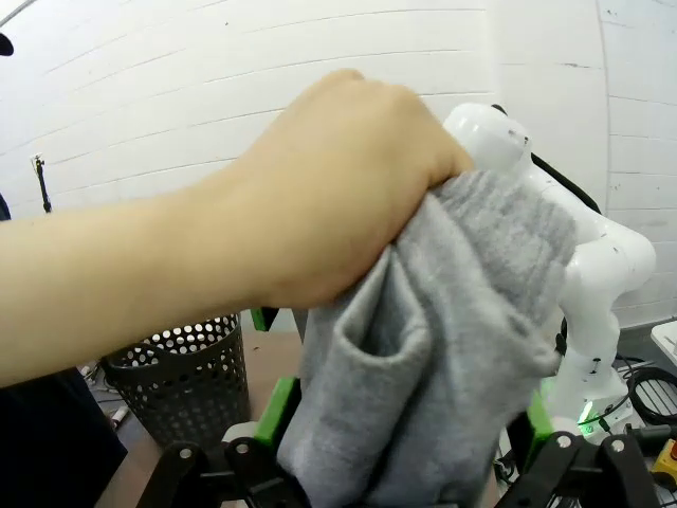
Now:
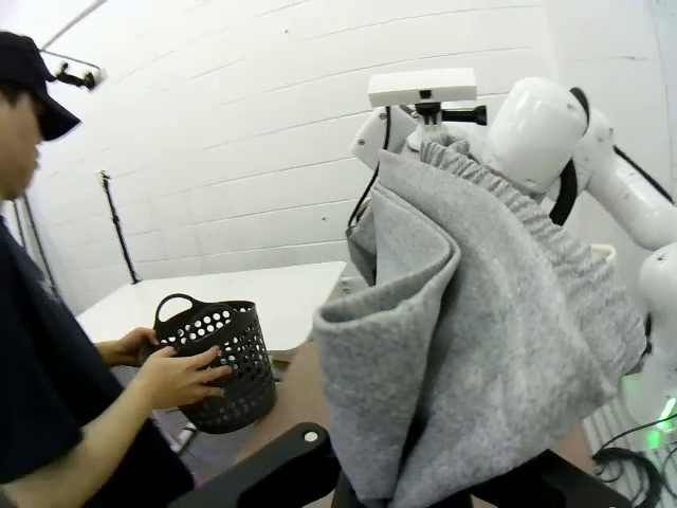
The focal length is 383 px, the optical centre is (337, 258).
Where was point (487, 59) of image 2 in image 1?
[423, 60]
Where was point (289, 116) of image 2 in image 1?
[221, 108]
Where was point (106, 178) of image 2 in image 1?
[40, 163]
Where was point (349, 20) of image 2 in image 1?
[289, 15]
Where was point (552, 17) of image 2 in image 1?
[495, 21]
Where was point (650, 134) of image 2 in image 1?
[587, 141]
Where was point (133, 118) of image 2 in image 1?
[71, 103]
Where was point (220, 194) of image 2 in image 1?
[150, 184]
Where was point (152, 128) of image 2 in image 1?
[89, 115]
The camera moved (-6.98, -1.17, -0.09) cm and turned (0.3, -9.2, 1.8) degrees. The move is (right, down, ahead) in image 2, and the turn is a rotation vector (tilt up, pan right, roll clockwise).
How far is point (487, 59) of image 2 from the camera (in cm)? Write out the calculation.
Same point in image 1: (423, 60)
Lens distortion: too large to triangulate
Depth ≈ 152.1 cm
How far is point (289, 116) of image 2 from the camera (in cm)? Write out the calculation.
Same point in image 1: (221, 108)
Lens distortion: too large to triangulate
Depth ≈ 180.9 cm
